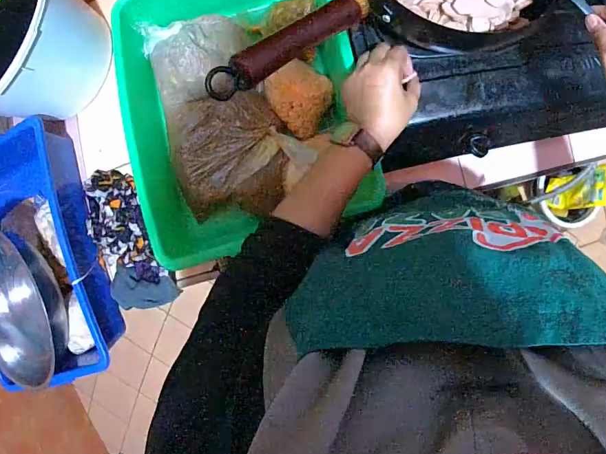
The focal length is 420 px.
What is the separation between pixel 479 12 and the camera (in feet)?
1.339

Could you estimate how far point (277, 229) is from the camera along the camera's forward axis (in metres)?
0.403

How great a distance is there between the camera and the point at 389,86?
42.1cm

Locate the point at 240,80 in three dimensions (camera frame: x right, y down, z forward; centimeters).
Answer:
(-5.2, -11.2, 31.4)

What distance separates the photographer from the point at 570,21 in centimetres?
44.2

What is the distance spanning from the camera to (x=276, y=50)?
0.317 m

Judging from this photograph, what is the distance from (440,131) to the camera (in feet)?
1.693

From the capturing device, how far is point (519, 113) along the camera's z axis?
499 mm

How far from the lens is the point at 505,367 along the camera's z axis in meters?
0.181

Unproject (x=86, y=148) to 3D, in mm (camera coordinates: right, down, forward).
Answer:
(-382, -130, 654)

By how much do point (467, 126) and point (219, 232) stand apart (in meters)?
0.356

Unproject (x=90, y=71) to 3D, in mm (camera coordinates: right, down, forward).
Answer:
(-375, -251, 616)

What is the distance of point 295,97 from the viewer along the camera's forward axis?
568 mm
